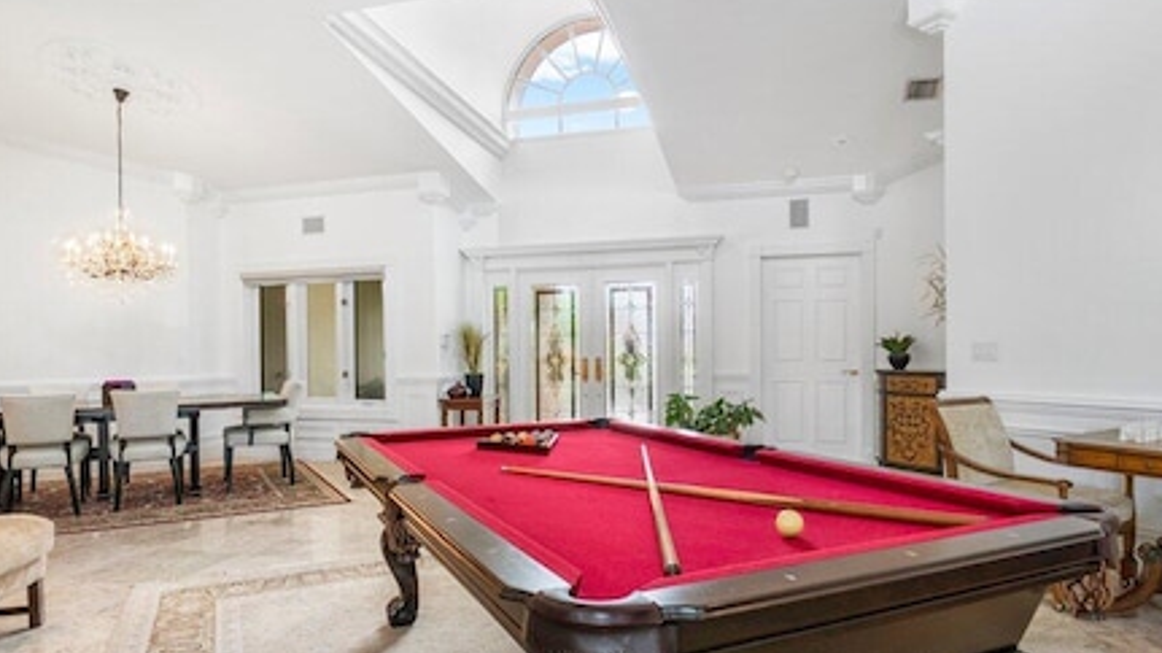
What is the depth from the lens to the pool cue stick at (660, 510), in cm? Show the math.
Edge pixels: (644, 442), (674, 575)
Physical size across the view ≈ 27.3 cm
Apparent size = sqrt((674 - 644)^2 + (575 - 442)^2) = 136 px
Focal length ≈ 690 px
Distance = focal length * physical size / apparent size = 690 * 27.3 / 136 = 138.5 cm
